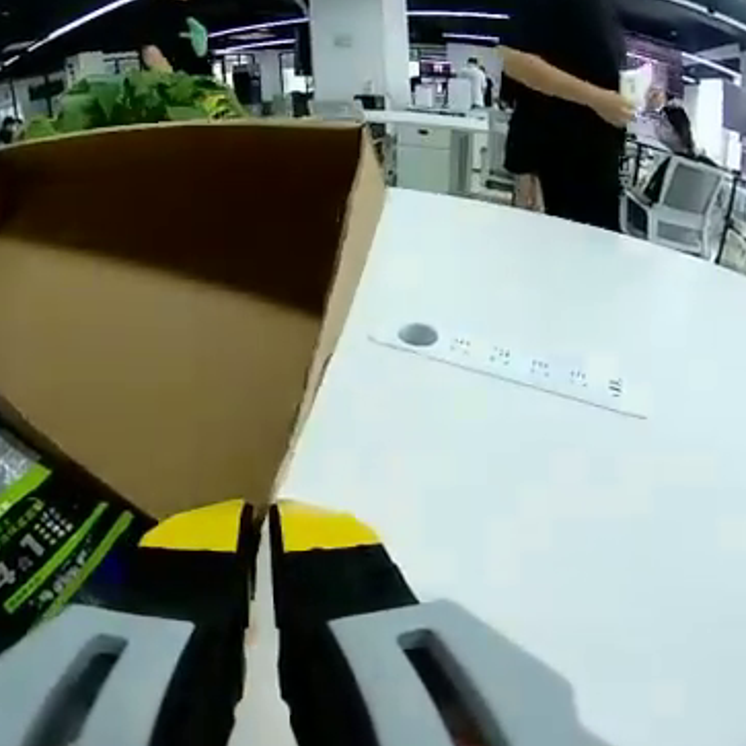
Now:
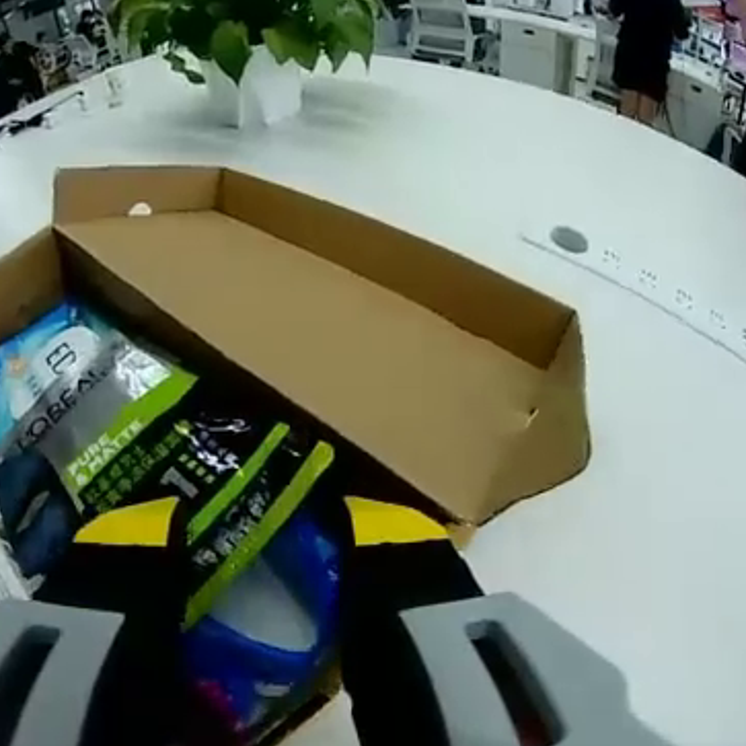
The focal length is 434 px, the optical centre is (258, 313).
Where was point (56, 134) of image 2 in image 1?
out of view
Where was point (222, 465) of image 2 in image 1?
[62, 531]
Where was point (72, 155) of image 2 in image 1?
out of view
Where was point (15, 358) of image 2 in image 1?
out of view
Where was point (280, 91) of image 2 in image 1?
hidden
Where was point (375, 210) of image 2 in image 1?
hidden
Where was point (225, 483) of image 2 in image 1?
[63, 544]
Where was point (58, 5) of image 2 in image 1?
out of view
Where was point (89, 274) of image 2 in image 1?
out of view
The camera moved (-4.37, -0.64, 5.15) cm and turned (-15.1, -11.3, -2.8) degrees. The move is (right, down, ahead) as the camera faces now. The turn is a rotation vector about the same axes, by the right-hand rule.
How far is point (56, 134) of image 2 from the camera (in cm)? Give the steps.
Same point in image 1: out of view, so can't triangulate
Estimated depth ≈ 81.7 cm
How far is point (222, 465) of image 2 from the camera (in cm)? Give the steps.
Same point in image 1: (62, 531)
Lens distortion: too large to triangulate
Estimated depth ≈ 14.7 cm
